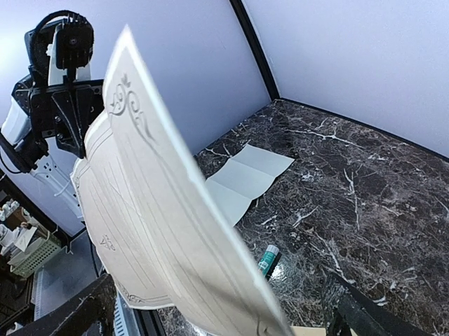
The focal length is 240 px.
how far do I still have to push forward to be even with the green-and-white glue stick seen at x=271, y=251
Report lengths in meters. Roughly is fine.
0.26 m
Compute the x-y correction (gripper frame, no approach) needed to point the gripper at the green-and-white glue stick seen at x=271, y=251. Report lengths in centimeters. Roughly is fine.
10 cm to the right; 24 cm down
